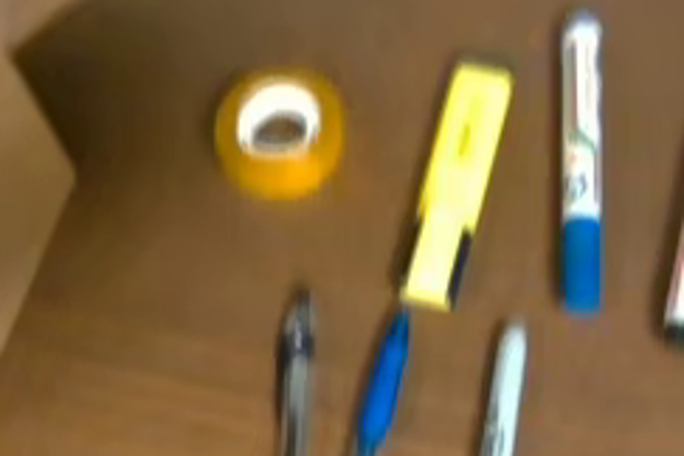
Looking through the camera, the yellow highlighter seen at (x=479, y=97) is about 39.9 cm away.
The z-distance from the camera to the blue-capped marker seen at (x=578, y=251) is 36.9 cm.
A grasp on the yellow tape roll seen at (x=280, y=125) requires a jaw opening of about 5.6 cm.
